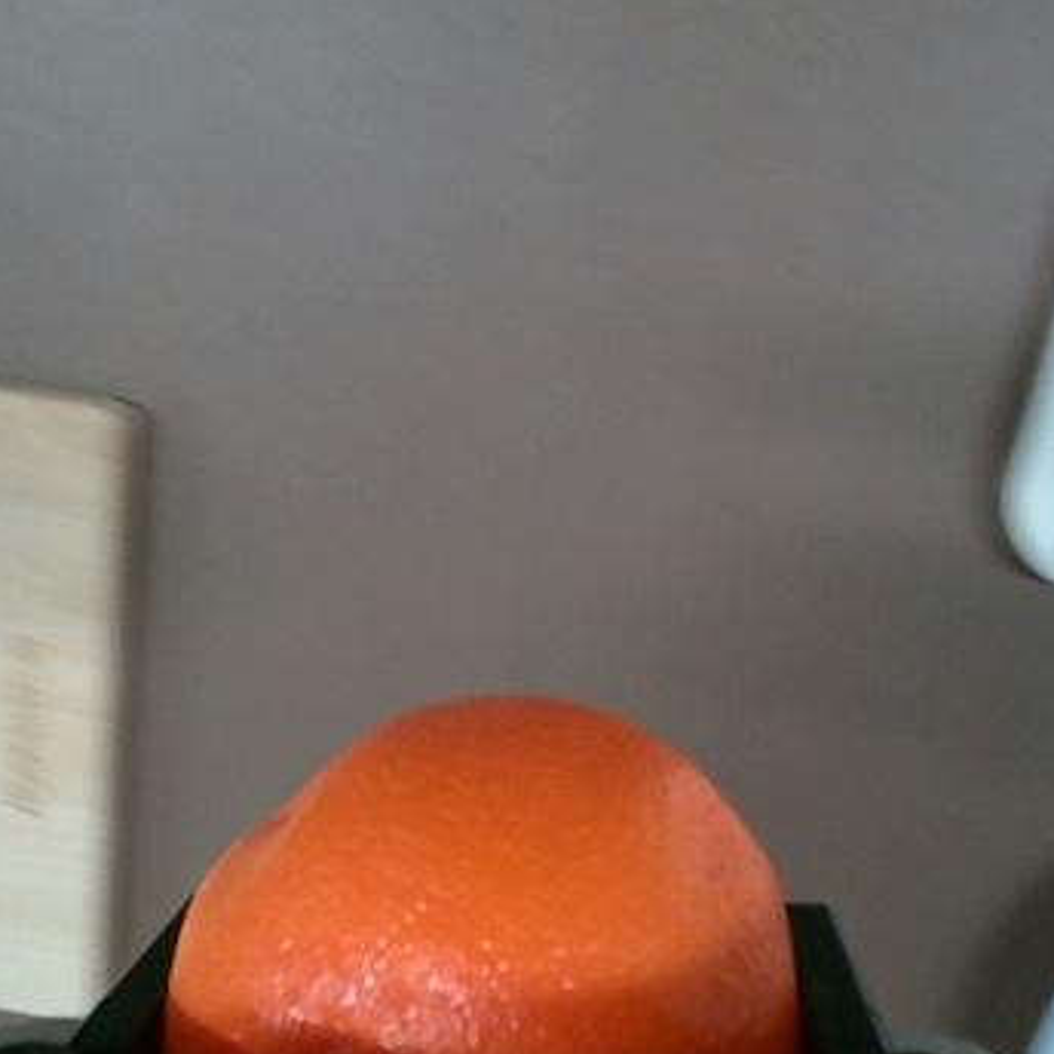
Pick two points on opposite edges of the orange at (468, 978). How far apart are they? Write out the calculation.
Actual span ≈ 6.5 cm
Edges: (173, 978), (795, 978)
Span in the image = 795 − 173 = 622 px
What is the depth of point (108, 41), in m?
0.360
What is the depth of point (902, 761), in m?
0.419
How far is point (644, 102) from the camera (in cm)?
36.0
